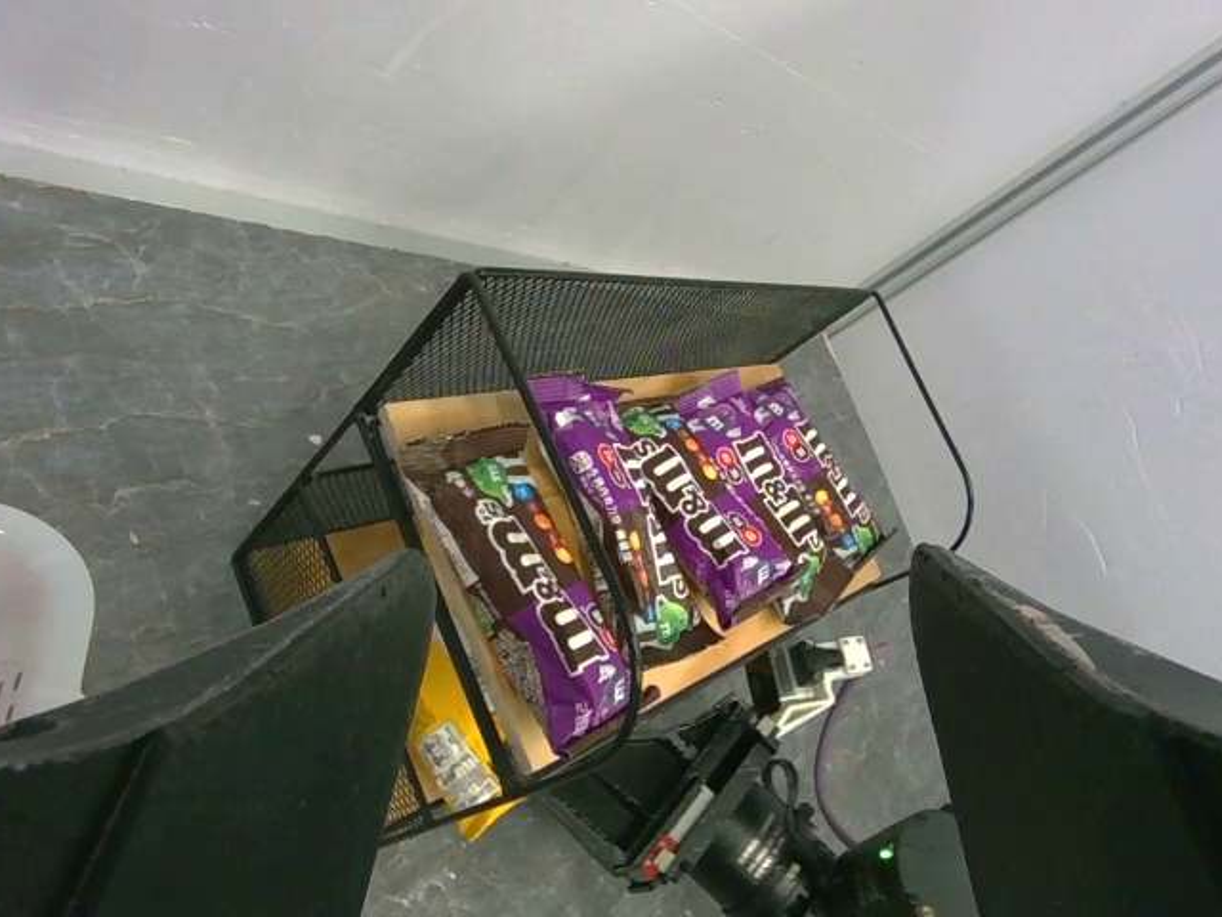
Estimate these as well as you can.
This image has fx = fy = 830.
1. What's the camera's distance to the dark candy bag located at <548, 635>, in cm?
Around 29 cm.
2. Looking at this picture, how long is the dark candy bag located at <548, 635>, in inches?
Roughly 5 in at its longest.
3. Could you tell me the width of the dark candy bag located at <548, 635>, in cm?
It measures about 4 cm.
